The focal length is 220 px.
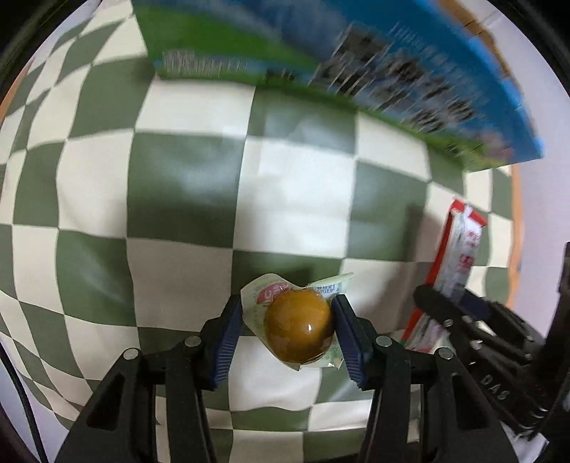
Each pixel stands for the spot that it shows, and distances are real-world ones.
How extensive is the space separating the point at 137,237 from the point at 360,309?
17.4 cm

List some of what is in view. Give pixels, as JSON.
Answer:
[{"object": "clear wrapper", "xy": [297, 329]}, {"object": "packet", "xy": [459, 256]}]

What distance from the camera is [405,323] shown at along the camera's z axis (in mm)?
177

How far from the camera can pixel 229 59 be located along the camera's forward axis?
104mm

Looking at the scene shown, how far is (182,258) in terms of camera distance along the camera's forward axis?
0.426 feet

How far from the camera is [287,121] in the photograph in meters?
0.13

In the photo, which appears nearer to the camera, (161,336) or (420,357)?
(420,357)

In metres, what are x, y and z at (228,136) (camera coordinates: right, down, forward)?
(-0.038, -0.066, 0.122)

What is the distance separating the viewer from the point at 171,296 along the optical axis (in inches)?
5.12

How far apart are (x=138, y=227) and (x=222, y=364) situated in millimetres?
104

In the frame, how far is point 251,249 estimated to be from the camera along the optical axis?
0.14 meters

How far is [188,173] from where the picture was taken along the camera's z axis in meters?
0.12

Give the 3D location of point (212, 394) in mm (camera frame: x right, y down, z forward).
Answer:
(-65, 129, 142)

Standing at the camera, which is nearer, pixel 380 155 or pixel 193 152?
pixel 193 152

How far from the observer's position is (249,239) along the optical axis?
0.14 metres

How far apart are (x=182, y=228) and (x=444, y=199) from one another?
0.725ft

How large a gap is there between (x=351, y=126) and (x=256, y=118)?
0.07 m

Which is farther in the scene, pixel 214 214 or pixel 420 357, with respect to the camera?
pixel 214 214
